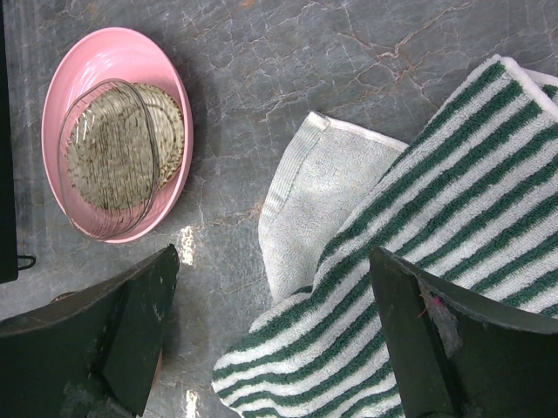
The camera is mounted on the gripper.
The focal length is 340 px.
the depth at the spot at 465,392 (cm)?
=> 8 cm or so.
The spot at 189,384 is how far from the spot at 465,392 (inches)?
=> That's roughly 13 in.
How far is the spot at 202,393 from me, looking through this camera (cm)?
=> I'd say 33 cm.
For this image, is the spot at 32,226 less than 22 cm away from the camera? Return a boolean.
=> false
